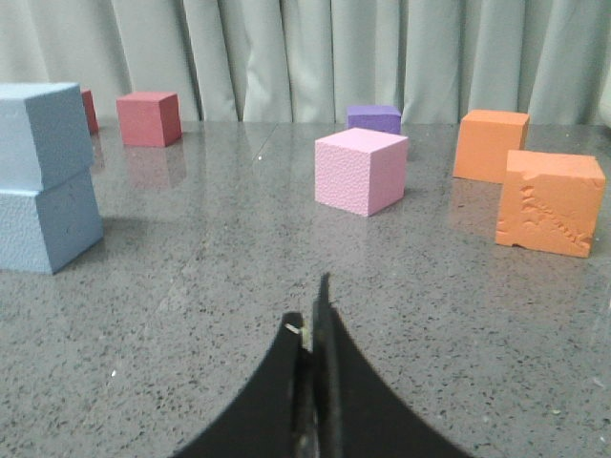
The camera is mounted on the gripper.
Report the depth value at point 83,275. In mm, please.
Estimated at 327 millimetres.
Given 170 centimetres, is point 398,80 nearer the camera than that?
Yes
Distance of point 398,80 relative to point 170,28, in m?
About 0.354 metres, straight-line.
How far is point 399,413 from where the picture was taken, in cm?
About 7.1 centimetres.
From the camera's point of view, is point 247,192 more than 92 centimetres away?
No
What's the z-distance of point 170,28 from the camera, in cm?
Somewhere near 71.2 centimetres.
